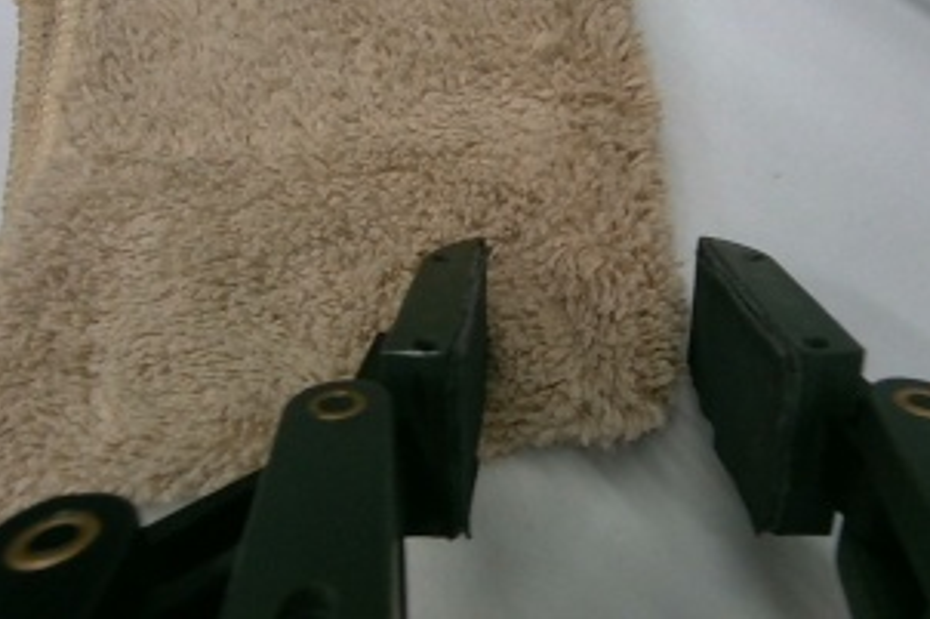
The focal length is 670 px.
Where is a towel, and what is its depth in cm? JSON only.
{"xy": [315, 173], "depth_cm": 12.4}
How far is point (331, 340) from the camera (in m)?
0.10
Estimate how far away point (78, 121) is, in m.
0.14
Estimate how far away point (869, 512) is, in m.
0.07
